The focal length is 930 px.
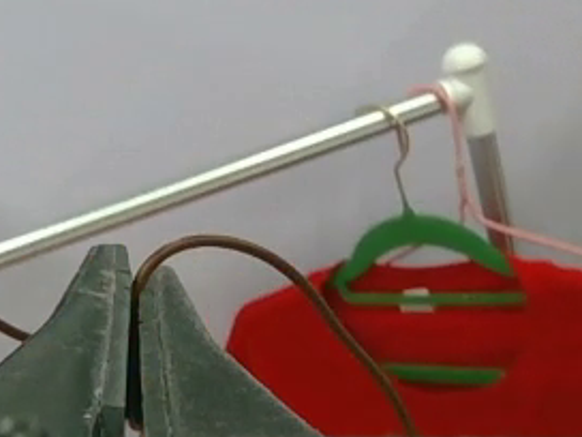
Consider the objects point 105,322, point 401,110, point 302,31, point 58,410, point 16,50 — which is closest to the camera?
point 58,410

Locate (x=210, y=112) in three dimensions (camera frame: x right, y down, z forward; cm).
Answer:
(-6.8, -8.8, 76.4)

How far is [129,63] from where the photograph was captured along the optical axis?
2.401ft

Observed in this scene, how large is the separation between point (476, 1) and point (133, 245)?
35.2cm

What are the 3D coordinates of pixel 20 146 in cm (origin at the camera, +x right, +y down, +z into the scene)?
(-22.1, -5.8, 73.0)

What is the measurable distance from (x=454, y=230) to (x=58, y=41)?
33.2 cm

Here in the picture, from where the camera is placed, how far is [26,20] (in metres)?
0.698

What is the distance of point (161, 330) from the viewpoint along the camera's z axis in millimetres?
107

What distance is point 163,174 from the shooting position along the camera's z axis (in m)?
0.770

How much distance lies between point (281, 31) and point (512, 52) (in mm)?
204

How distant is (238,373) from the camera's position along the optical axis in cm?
9.8

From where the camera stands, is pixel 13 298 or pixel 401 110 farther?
pixel 13 298

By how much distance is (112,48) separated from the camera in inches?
28.52

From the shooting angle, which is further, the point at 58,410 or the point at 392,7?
the point at 392,7

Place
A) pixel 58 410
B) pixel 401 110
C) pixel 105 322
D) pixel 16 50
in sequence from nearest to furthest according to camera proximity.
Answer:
pixel 58 410 < pixel 105 322 < pixel 401 110 < pixel 16 50

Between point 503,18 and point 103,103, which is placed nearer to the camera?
point 103,103

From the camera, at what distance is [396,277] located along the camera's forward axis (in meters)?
0.710

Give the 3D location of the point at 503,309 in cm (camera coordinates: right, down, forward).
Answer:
(14.1, 6.1, 66.6)

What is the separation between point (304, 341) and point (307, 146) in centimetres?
19.8

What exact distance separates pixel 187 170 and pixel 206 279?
10.1 cm

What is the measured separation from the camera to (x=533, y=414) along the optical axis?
2.274ft

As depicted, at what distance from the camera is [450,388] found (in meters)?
0.719

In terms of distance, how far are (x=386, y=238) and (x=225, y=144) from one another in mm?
168
